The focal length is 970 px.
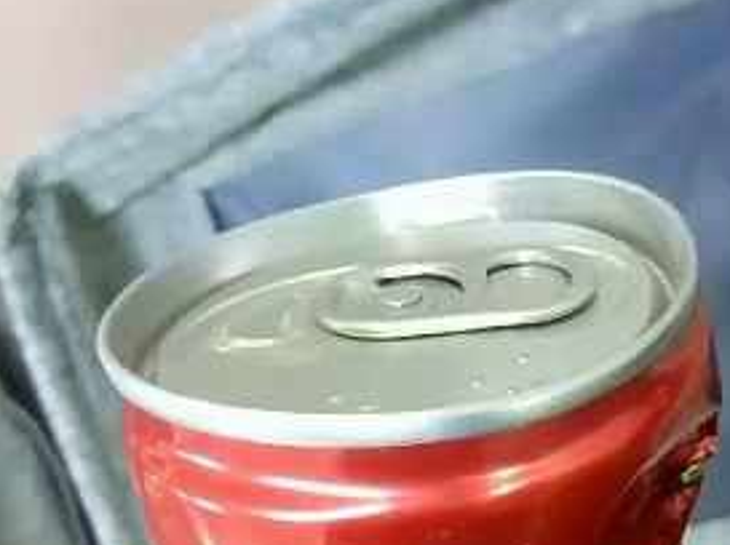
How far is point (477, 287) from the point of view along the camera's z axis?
129mm

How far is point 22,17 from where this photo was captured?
0.350 metres

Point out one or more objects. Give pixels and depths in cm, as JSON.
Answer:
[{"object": "can", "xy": [426, 498], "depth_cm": 9.7}]

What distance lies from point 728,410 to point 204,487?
216mm

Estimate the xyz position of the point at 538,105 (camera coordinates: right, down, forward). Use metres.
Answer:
(0.050, -0.048, 0.278)

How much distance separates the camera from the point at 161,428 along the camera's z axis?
0.111m

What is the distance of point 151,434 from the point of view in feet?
0.371

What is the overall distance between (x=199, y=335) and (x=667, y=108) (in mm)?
181

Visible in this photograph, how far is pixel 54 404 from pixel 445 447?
0.723ft

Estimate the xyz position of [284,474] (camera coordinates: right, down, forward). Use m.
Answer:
(-0.009, 0.021, 0.101)

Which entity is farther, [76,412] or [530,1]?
[76,412]

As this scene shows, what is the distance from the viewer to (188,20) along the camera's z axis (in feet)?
1.062

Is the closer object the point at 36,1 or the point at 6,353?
the point at 36,1

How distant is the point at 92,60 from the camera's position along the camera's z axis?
342mm

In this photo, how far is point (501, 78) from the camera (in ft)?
0.917

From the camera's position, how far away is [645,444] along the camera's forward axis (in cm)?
10.1

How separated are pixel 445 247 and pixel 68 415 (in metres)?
0.184

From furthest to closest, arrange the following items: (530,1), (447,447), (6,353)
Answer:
(6,353)
(530,1)
(447,447)
